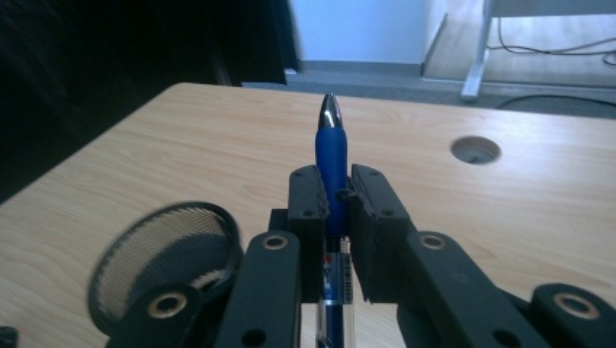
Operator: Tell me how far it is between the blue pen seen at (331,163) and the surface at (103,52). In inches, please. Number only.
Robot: 52.8
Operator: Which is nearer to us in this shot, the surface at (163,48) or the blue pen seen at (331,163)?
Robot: blue pen seen at (331,163)
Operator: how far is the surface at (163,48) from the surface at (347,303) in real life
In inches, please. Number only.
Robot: 58.4
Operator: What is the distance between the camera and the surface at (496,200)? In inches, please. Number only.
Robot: 11.5
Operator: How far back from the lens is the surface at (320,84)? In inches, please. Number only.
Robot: 72.1
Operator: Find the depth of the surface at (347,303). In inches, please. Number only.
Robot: 3.4
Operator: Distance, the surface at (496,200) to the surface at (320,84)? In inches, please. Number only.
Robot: 64.4
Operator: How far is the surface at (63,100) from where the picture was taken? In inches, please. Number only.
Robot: 41.1
